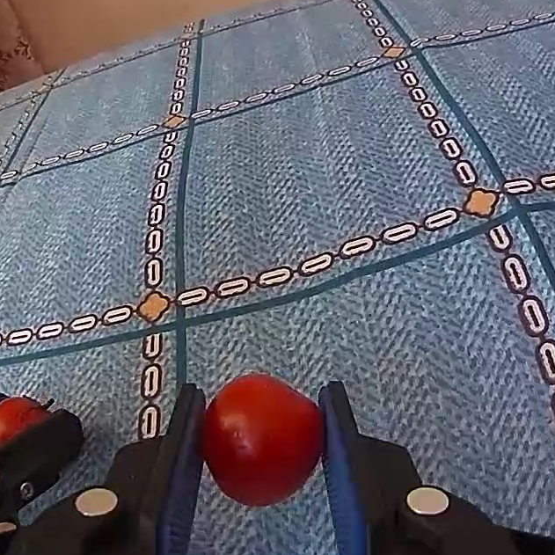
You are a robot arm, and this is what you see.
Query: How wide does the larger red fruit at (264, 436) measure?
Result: Roughly 26 mm.
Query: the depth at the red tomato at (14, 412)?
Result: Roughly 159 mm.
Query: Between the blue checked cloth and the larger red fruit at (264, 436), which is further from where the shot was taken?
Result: The blue checked cloth.
